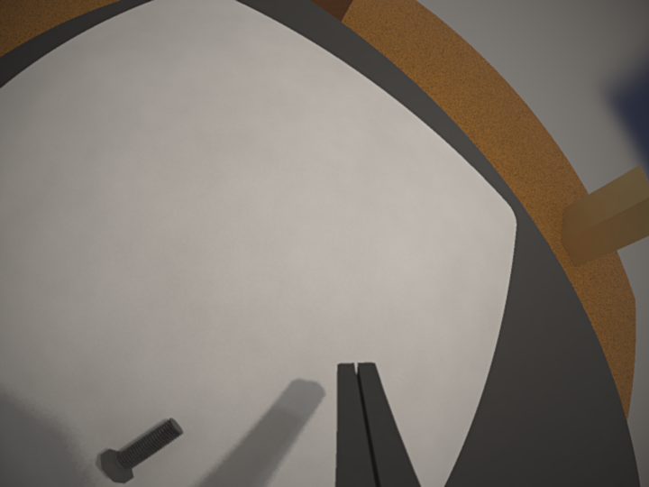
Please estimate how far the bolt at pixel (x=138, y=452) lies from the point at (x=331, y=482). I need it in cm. About 6.2cm.
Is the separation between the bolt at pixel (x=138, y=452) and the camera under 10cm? Yes.
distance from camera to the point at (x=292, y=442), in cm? About 7.9cm.
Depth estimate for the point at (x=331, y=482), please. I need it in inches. About 3.1in.
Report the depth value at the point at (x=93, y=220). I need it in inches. About 3.1in.
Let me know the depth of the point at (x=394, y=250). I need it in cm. About 12.0cm.
